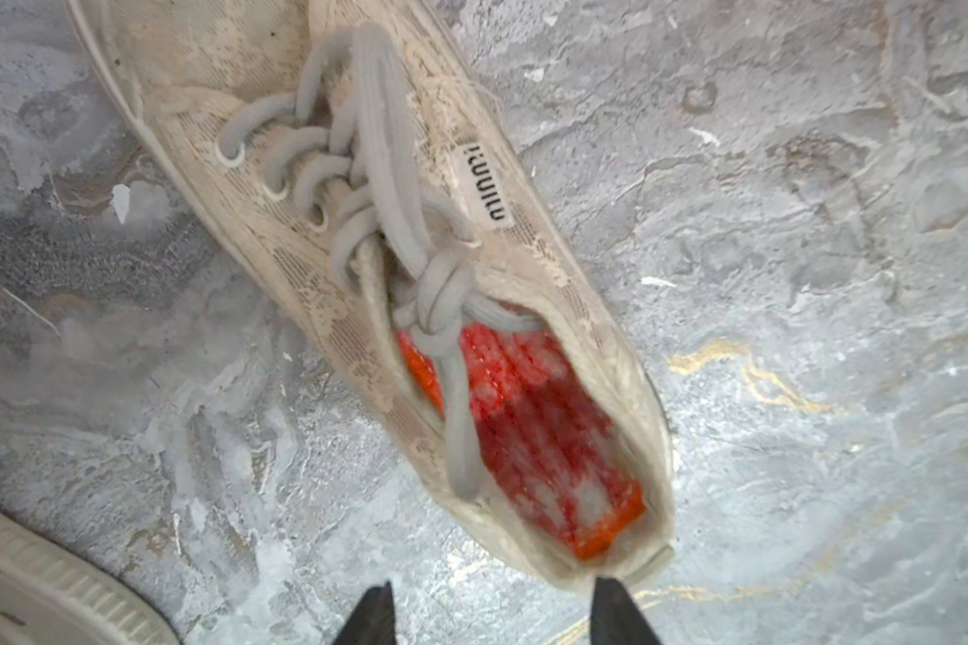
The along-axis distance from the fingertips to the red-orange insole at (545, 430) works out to 4.2 cm.
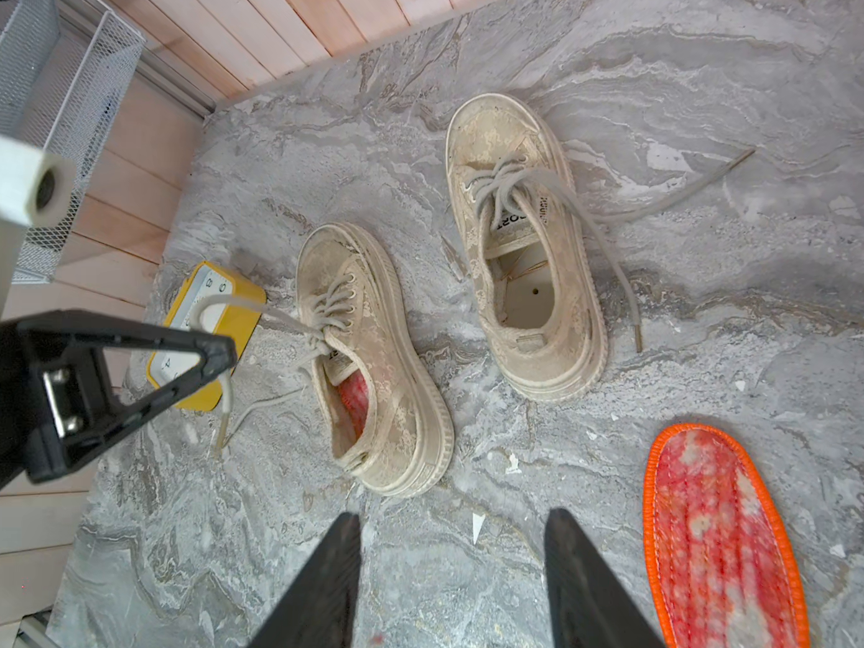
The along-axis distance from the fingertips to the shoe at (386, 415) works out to 16.8 cm.
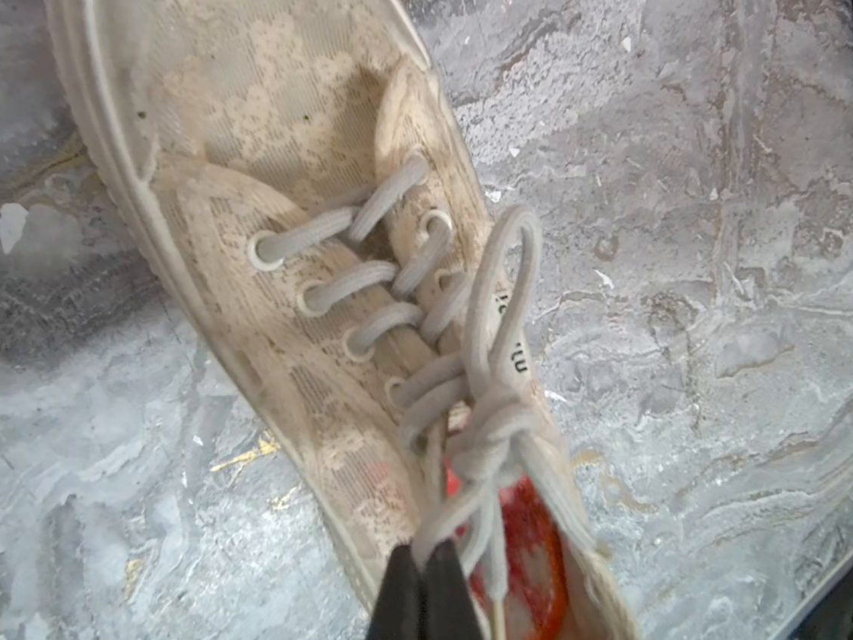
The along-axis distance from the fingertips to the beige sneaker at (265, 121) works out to 7.2 cm.
